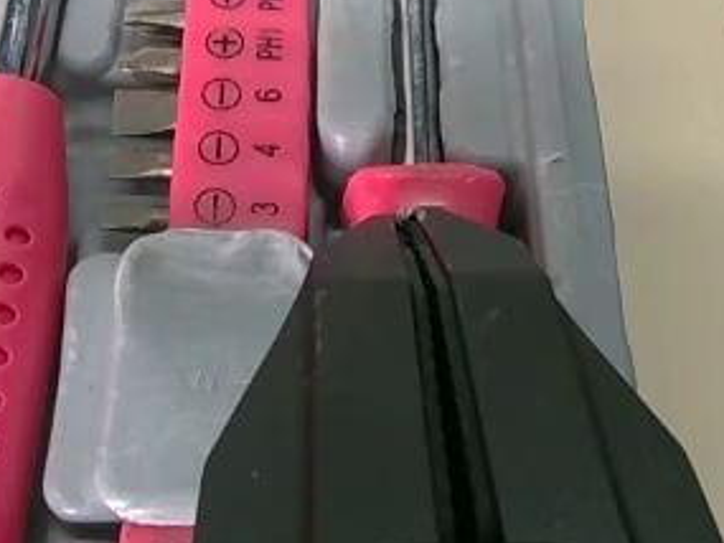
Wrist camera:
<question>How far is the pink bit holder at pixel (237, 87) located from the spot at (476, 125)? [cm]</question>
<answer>About 2.9 cm.</answer>
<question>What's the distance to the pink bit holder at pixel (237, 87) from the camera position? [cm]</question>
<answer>Around 11.6 cm.</answer>
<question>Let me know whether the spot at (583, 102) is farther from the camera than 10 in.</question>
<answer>No.</answer>
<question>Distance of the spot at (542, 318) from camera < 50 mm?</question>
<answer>No.</answer>
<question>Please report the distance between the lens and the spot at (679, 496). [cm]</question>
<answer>I'd say 6.4 cm.</answer>
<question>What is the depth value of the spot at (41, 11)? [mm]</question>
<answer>Estimated at 124 mm.</answer>
